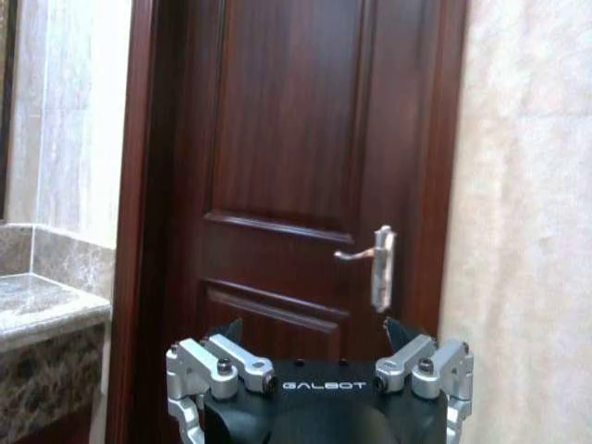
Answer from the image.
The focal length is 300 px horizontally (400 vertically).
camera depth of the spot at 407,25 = 67.7cm
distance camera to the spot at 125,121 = 80.6cm
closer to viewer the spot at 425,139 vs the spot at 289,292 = The spot at 425,139
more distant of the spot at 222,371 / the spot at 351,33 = The spot at 351,33
